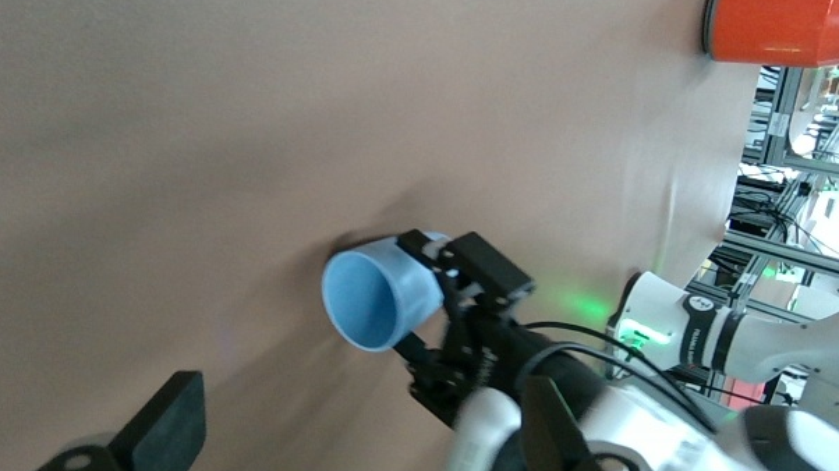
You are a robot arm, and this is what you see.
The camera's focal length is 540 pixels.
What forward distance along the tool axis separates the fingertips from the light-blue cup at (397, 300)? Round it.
It's 0.22 m.
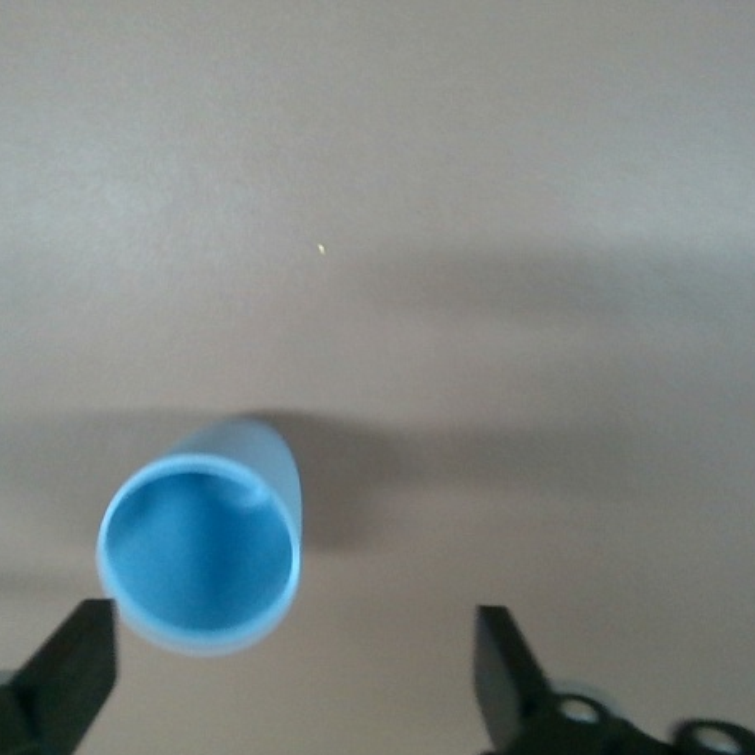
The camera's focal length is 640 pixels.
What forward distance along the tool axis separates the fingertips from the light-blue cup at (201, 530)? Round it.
It's 0.15 m.
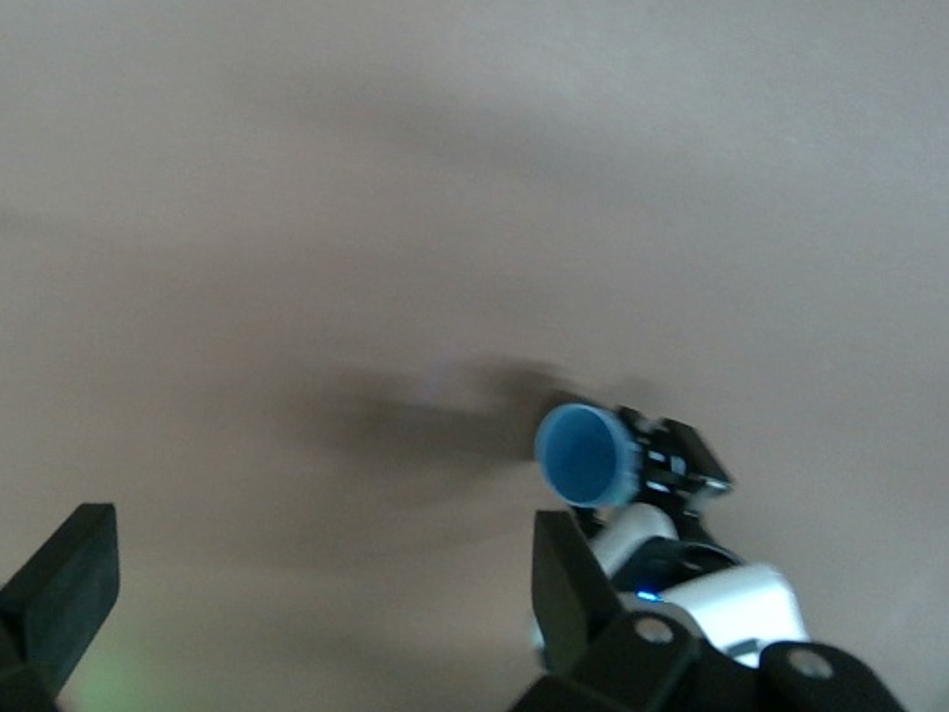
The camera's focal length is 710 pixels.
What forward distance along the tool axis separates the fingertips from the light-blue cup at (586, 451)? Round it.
It's 0.36 m.
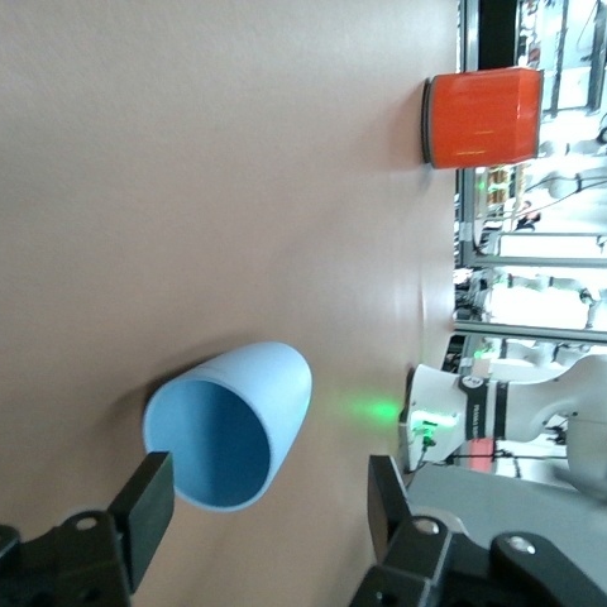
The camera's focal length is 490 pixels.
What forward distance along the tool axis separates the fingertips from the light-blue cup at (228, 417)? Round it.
It's 0.15 m.
